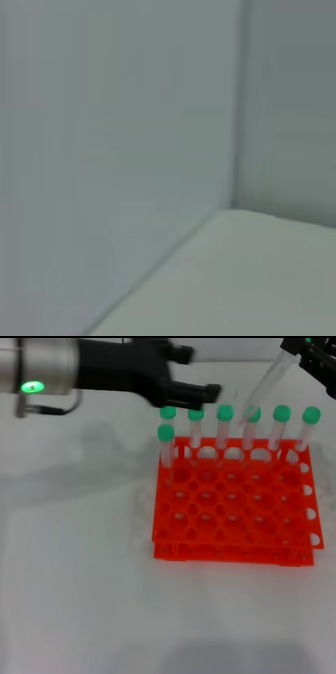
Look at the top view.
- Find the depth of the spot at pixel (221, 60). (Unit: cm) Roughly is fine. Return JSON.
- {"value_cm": 76}
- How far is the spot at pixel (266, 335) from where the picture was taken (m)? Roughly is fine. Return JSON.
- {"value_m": 0.65}
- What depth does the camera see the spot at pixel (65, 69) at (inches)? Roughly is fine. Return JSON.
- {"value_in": 21}
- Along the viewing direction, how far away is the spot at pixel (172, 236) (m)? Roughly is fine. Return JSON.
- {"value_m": 0.75}
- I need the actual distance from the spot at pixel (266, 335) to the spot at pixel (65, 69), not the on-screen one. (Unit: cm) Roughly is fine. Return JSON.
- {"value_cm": 26}
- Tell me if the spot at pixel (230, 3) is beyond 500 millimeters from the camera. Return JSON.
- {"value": true}
